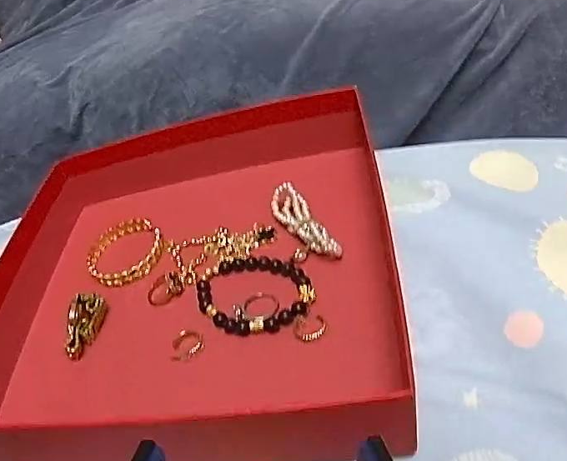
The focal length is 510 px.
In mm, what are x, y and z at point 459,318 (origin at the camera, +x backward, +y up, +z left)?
(-244, -42, -89)

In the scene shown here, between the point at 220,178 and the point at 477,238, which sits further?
the point at 220,178

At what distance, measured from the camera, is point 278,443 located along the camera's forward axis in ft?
0.612

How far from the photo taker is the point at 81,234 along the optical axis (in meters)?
0.378

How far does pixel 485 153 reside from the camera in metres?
0.344

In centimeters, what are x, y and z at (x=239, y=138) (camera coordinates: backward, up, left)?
(-37.0, 6.7, 3.1)

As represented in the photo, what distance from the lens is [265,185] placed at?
0.363 metres

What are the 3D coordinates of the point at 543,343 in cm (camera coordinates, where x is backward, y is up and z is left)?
(-21.9, -4.9, -12.5)

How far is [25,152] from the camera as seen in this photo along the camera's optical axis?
83.5cm

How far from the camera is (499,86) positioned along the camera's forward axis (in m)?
0.704

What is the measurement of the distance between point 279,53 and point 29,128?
0.450m

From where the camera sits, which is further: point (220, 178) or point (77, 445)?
point (220, 178)

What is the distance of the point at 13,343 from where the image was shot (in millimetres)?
291

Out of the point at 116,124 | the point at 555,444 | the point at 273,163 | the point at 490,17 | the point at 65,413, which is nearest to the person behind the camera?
the point at 555,444

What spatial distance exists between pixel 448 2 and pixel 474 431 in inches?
26.25

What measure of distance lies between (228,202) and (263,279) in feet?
0.280

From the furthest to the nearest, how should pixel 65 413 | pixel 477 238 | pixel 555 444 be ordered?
pixel 477 238 > pixel 65 413 > pixel 555 444

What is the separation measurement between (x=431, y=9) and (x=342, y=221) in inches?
20.68

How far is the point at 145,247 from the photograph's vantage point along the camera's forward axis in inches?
13.57

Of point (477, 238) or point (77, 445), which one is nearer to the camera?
point (77, 445)

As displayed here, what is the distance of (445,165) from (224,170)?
0.161m

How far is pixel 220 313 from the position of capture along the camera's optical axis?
0.273 m

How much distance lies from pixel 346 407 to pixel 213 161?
25.5 cm
